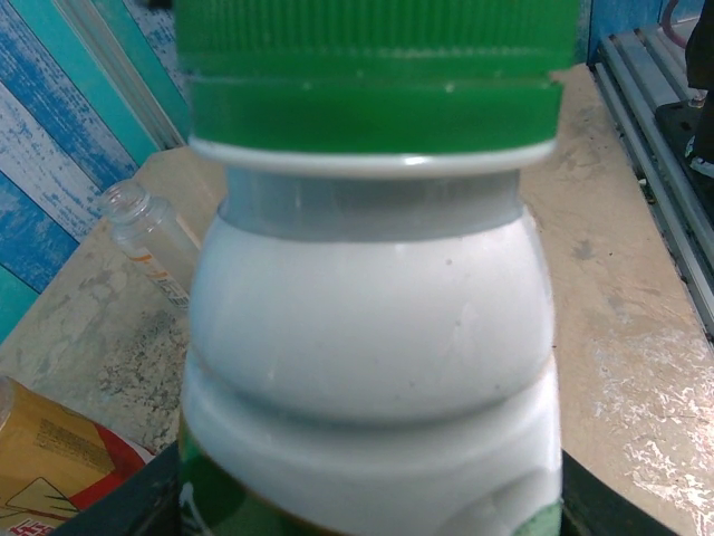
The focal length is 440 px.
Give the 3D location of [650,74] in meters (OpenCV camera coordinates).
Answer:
(0.341, -0.227, 0.502)

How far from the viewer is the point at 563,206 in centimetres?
40.3

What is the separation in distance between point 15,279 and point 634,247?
70.2 centimetres

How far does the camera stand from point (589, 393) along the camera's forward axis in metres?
0.28

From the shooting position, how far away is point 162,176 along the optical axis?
70.0 centimetres

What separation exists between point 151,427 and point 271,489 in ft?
1.23

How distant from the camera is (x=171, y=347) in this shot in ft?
1.41

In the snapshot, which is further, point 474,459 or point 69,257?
point 69,257

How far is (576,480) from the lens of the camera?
0.06 metres

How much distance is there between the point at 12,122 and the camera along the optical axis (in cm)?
57.6

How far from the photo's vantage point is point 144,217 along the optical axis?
0.36 m

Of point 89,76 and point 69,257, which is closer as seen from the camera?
point 69,257

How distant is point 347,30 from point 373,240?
0.90 inches

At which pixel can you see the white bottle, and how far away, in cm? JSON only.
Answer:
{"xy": [368, 335], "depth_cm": 4.8}

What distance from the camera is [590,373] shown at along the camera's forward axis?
0.29 m

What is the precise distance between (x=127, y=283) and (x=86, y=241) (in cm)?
16.4

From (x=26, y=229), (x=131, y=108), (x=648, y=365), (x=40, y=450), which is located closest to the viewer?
(x=40, y=450)

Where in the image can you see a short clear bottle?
(152, 240)

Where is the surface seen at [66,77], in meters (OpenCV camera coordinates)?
(-0.445, -0.290, 0.654)
